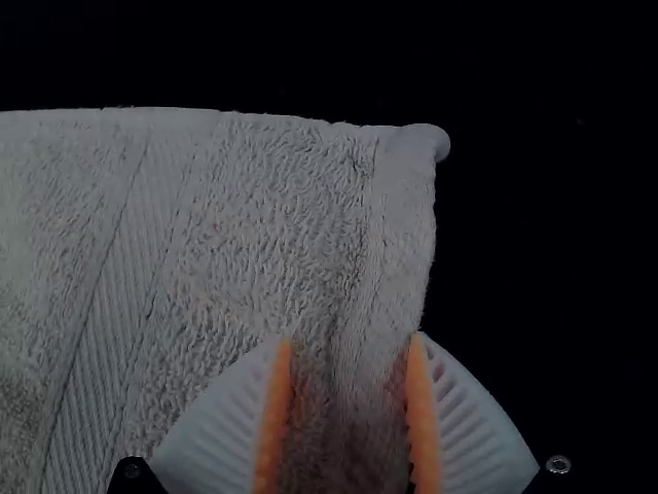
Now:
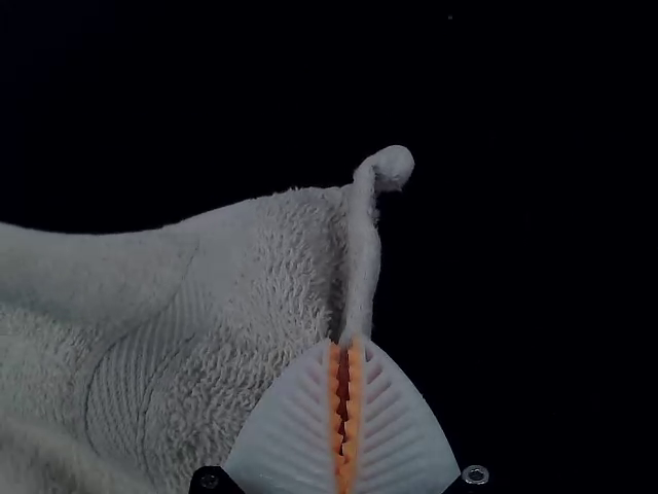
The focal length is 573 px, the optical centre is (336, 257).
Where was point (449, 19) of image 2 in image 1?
out of view
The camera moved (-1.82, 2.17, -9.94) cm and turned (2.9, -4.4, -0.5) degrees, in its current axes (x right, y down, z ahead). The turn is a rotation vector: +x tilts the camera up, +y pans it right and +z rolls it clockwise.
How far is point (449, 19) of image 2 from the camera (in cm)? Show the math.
Match in image 1: out of view, so can't triangulate
Depth by eye ≈ 28.9 cm
